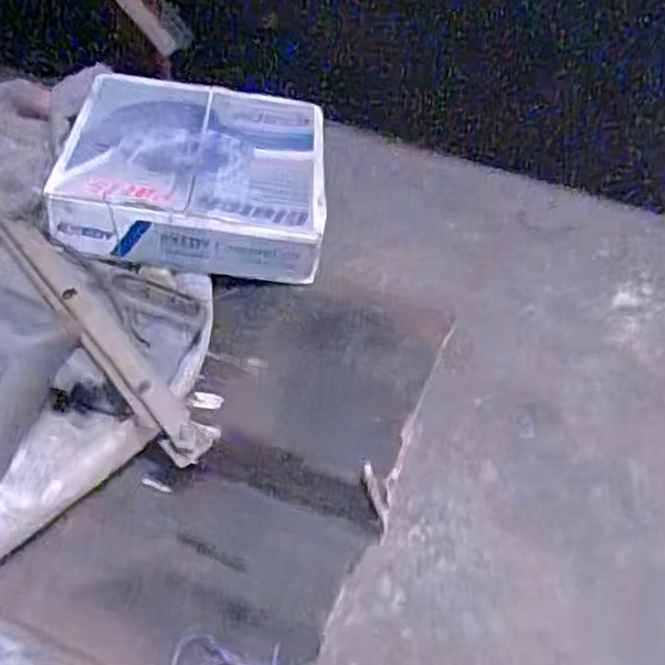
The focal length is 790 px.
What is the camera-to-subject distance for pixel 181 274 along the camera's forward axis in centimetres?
100.1

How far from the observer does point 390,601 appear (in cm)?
77.8

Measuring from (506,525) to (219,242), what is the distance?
0.475 metres

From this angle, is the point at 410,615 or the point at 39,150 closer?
the point at 410,615

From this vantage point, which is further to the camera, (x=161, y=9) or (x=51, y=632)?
(x=161, y=9)

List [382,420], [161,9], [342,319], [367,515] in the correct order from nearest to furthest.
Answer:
[367,515], [382,420], [342,319], [161,9]

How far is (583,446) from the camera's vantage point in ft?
2.977

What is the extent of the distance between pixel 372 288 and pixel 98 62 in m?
0.588

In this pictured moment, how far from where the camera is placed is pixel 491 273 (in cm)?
109.9

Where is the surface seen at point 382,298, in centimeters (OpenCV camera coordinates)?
(6.7, -4.5, 105.5)

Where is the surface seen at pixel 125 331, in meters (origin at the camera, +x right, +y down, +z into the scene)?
(-0.229, -0.001, 0.873)

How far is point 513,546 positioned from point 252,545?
26.9cm

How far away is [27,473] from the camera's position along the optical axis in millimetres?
843

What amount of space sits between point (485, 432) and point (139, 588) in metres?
0.408

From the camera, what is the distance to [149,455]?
85.1 cm

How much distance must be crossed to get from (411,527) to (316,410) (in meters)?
0.176

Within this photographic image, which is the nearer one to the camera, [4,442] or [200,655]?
[200,655]

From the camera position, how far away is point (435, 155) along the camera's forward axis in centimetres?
124.1

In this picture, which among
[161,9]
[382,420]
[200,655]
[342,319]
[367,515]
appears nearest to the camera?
[200,655]

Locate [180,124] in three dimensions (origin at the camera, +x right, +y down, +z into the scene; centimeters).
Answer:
(-22.3, -30.5, 114.2)

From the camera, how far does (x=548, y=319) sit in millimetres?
1032

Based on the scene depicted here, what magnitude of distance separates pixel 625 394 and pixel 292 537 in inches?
17.28

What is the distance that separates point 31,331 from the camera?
0.839 metres
